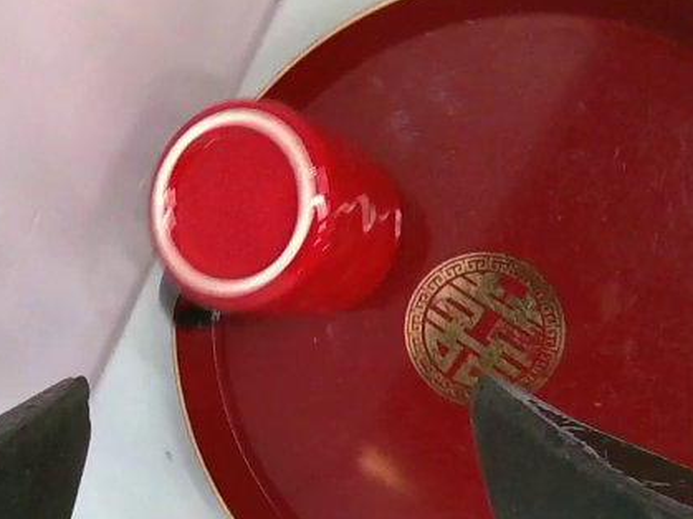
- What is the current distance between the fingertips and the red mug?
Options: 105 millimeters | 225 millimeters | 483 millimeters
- 105 millimeters
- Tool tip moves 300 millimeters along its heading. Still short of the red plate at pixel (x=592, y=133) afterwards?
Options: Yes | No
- No
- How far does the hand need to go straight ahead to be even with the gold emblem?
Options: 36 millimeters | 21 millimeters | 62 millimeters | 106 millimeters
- 106 millimeters
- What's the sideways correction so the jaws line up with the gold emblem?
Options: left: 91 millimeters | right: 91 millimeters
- right: 91 millimeters
